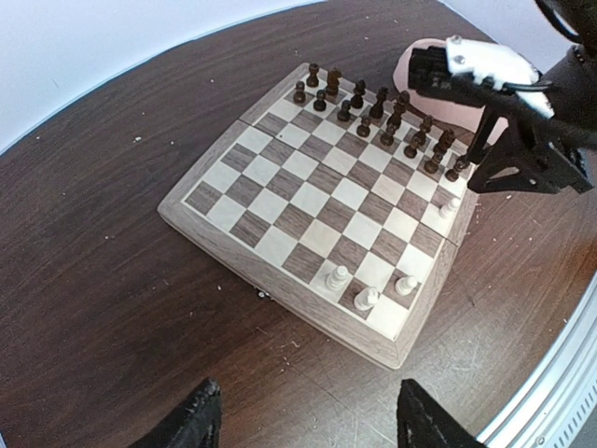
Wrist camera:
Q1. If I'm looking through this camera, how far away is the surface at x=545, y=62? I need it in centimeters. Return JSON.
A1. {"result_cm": 47.8}

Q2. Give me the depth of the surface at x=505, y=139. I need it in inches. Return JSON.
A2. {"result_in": 7.1}

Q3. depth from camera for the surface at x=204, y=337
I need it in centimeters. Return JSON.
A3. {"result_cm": 28.2}

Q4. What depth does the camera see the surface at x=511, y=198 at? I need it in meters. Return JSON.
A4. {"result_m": 0.365}

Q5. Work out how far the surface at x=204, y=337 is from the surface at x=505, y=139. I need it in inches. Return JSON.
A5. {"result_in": 12.0}

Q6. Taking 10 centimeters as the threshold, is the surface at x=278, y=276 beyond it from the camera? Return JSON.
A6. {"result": true}

